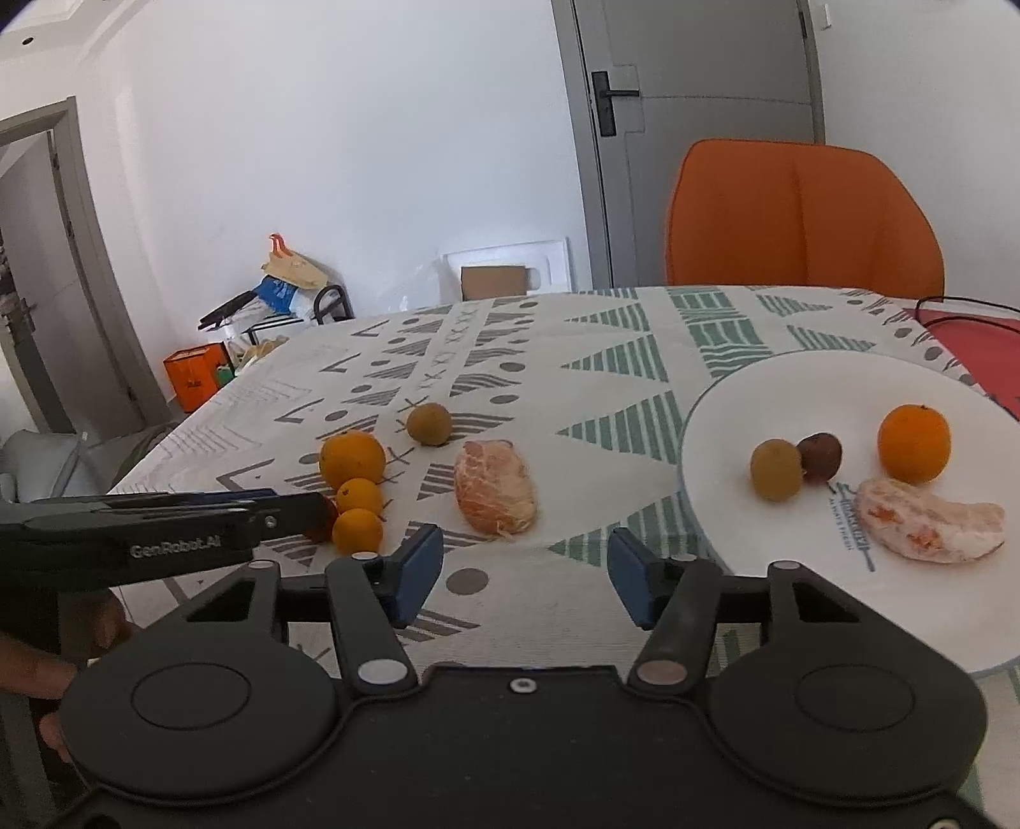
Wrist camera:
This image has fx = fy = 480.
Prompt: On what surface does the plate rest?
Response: The plate rests on a table covered with a patterned cloth.

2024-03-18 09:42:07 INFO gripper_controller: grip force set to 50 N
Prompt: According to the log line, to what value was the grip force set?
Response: 50 N

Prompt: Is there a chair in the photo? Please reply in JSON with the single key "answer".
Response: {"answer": "yes"}

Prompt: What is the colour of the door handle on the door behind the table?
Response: The door handle is black.

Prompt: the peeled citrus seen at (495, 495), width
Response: Approximately 1.6 inches

